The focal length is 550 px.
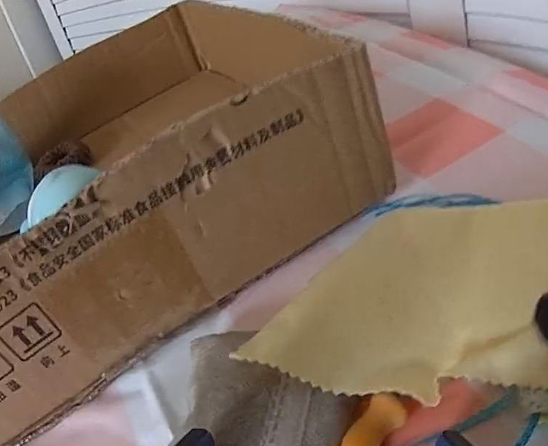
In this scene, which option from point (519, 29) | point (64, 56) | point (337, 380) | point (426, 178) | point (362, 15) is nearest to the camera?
point (337, 380)

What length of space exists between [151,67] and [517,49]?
27.9cm

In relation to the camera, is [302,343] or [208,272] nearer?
[302,343]

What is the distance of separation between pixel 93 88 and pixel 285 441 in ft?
1.05

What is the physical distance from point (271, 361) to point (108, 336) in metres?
0.07

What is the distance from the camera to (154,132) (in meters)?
0.35

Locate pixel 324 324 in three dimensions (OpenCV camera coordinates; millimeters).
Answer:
(16, 33, 175)

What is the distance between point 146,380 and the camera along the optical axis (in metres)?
0.21

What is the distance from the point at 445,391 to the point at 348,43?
0.441 ft

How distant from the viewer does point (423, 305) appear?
0.582ft

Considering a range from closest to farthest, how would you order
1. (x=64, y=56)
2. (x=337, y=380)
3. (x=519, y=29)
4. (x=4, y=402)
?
1. (x=337, y=380)
2. (x=4, y=402)
3. (x=519, y=29)
4. (x=64, y=56)

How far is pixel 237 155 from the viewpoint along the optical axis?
194 mm

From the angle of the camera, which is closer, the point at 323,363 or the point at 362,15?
the point at 323,363

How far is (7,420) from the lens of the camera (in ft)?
0.63

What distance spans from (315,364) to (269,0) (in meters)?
0.50

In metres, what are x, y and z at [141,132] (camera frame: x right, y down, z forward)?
(-0.090, -0.063, 0.363)

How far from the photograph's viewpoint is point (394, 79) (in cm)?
34.0

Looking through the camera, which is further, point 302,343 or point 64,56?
point 64,56

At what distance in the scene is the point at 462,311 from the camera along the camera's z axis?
0.565 ft

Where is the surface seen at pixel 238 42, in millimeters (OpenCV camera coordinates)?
(-24, -114, 330)

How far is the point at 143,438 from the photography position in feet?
0.61

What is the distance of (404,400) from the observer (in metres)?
0.17

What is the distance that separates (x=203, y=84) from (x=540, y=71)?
0.26 meters
